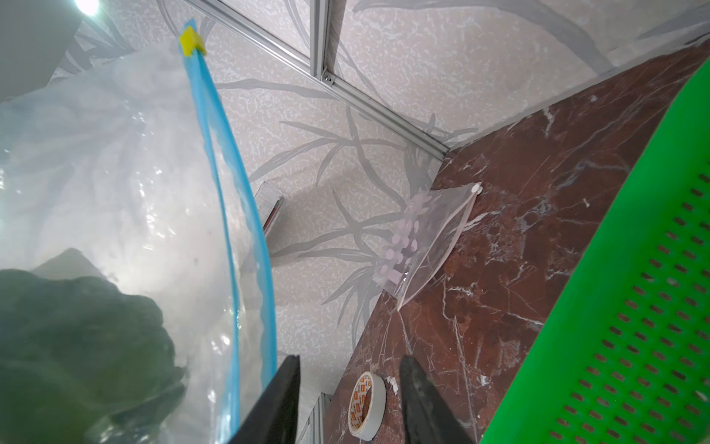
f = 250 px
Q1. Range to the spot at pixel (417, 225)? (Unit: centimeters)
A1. Around 53.5 cm.

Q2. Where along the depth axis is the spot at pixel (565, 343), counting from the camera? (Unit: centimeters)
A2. That's 13.0 cm.

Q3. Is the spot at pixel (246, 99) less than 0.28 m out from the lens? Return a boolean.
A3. False

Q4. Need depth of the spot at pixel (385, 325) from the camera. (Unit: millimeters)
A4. 540 mm.

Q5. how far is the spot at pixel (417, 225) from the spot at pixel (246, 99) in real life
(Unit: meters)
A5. About 0.533 m.

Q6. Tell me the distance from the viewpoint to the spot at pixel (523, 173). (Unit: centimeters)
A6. I'd say 35.8 cm.

